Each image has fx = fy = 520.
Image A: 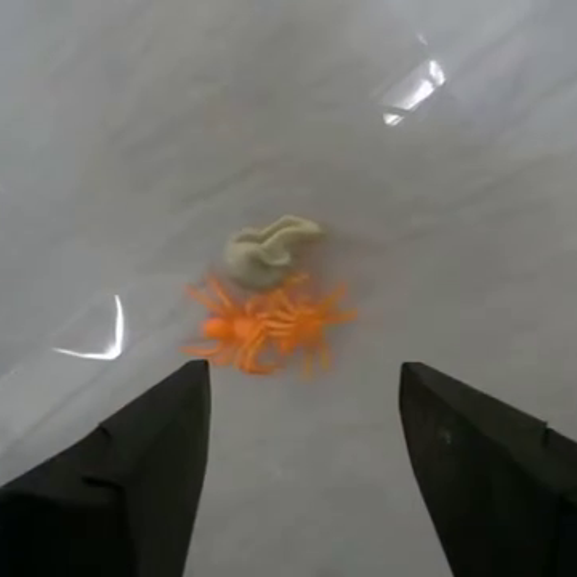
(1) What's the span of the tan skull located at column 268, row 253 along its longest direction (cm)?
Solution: 2.4
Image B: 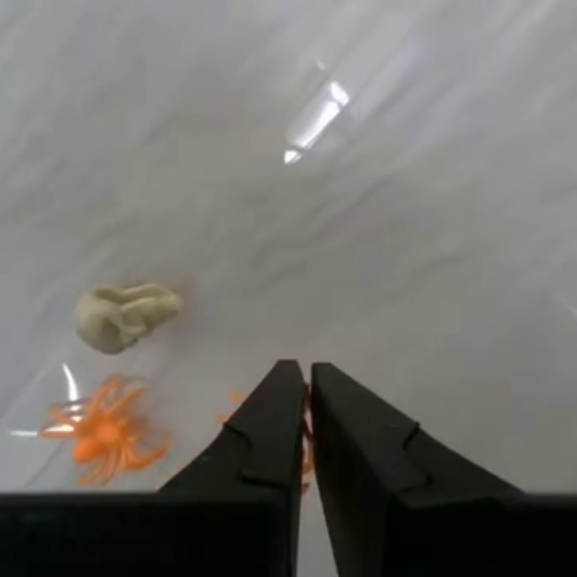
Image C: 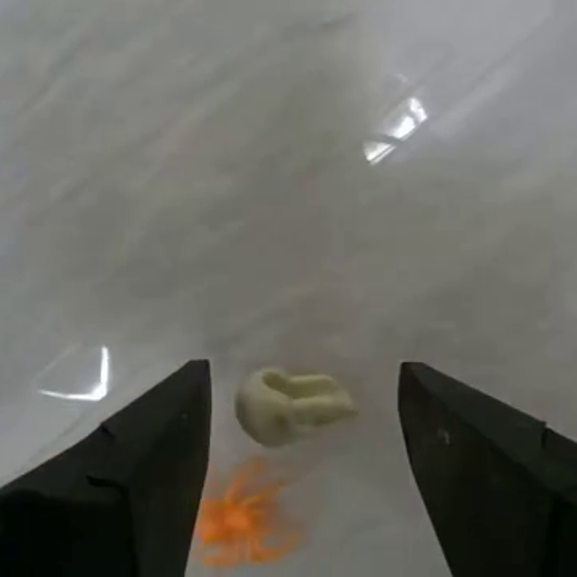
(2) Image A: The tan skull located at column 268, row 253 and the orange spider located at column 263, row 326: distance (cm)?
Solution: 2.1
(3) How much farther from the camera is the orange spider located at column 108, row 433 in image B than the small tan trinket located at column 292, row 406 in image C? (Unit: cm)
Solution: 3.1
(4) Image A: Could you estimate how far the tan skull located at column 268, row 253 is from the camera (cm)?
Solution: 13.9
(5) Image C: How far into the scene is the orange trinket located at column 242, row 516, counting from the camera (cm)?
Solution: 13.0
